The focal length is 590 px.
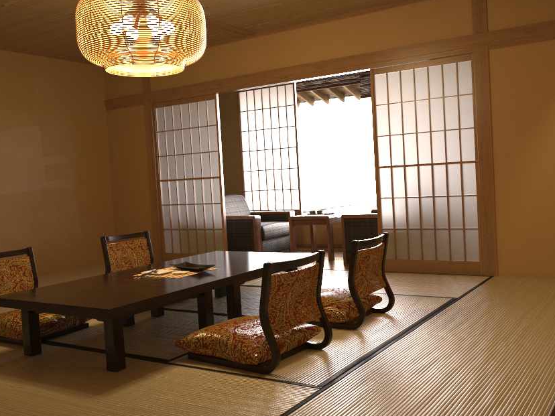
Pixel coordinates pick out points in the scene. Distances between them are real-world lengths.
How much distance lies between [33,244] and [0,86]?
1768 mm

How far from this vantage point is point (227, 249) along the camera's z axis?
6792 millimetres

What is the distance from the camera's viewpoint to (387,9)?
545cm

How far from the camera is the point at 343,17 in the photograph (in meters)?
5.70

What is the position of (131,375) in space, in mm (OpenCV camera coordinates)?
(-730, 840, 3020)

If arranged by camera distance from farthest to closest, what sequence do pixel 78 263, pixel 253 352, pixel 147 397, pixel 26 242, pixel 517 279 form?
pixel 78 263 → pixel 26 242 → pixel 517 279 → pixel 253 352 → pixel 147 397

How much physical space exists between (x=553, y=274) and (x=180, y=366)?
3.26 metres

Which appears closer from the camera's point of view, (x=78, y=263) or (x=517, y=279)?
(x=517, y=279)

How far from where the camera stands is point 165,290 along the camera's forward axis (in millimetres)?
3346

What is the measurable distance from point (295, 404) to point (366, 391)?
0.32 m

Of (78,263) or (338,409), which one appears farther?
(78,263)

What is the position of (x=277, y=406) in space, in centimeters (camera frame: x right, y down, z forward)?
(0, 82, 247)

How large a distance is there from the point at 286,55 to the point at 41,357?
386 cm

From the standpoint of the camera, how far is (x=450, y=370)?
9.08 feet

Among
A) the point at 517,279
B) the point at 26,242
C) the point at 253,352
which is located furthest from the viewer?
the point at 26,242

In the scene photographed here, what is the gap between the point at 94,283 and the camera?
3.74 metres

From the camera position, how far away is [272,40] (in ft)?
20.3

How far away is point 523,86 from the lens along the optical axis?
4.83m

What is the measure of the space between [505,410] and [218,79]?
5121 mm

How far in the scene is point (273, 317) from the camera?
9.58 feet

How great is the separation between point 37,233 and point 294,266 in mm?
4789

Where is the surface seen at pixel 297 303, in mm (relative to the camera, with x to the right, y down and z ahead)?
(105, 490, 3043)

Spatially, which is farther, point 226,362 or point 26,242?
point 26,242
